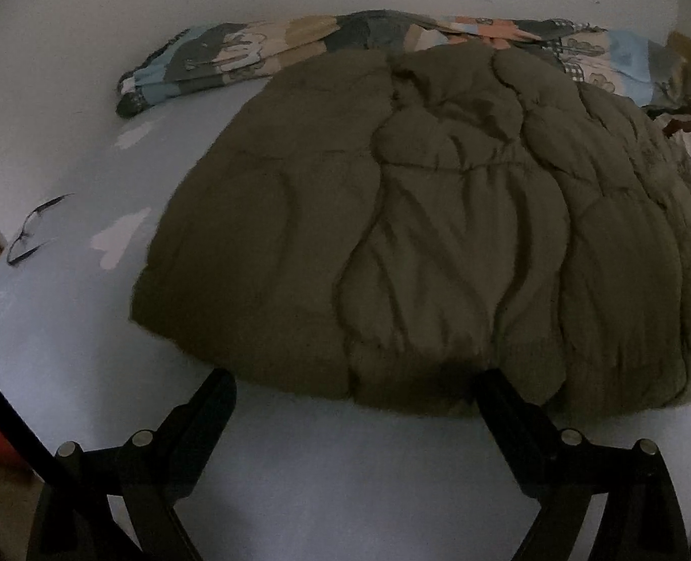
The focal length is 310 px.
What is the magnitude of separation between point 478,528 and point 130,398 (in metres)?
0.246

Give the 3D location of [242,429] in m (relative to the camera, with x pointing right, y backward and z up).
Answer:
(-0.062, -0.163, -0.089)

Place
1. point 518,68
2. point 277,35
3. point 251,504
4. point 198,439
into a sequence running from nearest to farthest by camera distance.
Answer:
point 198,439, point 251,504, point 518,68, point 277,35

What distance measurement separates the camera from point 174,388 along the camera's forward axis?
182 mm

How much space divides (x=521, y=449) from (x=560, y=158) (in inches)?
5.95

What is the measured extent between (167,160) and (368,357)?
45.1 centimetres

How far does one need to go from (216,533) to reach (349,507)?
85mm

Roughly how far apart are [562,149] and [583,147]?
21mm

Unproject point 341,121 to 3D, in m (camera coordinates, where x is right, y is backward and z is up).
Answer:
(-0.003, -0.185, 0.104)

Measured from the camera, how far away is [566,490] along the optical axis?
0.045 m

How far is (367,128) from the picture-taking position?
0.583 feet

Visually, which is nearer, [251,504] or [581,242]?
[581,242]

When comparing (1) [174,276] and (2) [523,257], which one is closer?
(2) [523,257]

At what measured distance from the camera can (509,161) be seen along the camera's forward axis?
0.455 ft

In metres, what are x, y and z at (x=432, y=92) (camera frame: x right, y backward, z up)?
(0.064, -0.198, 0.142)

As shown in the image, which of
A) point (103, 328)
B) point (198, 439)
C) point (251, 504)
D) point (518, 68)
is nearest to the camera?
point (198, 439)

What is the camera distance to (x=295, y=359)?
125 millimetres

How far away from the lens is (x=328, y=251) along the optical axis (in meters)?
0.134

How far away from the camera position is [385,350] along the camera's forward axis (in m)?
0.117

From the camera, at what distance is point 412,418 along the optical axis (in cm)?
15.9

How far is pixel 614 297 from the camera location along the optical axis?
0.321ft

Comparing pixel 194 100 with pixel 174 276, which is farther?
pixel 194 100

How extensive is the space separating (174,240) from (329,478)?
0.156 meters
